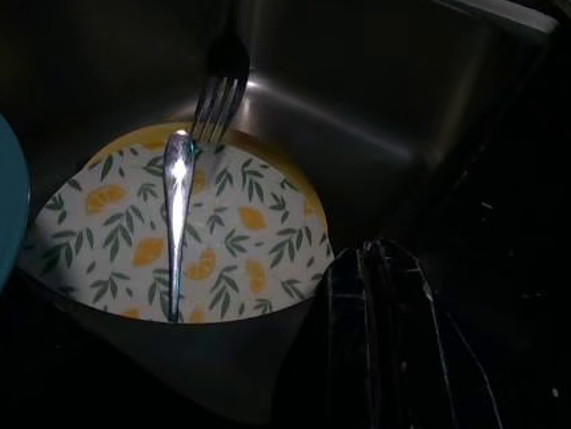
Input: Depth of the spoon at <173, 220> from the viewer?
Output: I'd estimate 0.349 meters.
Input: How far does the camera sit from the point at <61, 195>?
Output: The camera is 0.336 meters from the point at <61, 195>.
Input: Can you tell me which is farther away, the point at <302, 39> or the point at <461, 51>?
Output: The point at <302, 39> is deeper.
